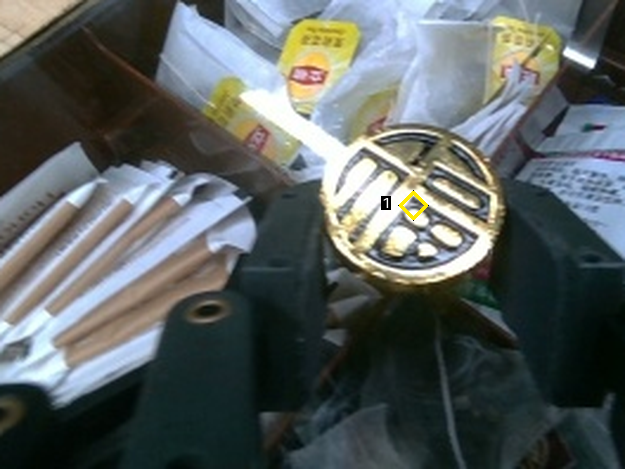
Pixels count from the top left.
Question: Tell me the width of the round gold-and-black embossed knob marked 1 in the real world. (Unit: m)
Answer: Somewhere near 0.032 meters.

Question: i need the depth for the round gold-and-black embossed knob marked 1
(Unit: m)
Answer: The camera is 0.091 meters from the round gold-and-black embossed knob marked 1.

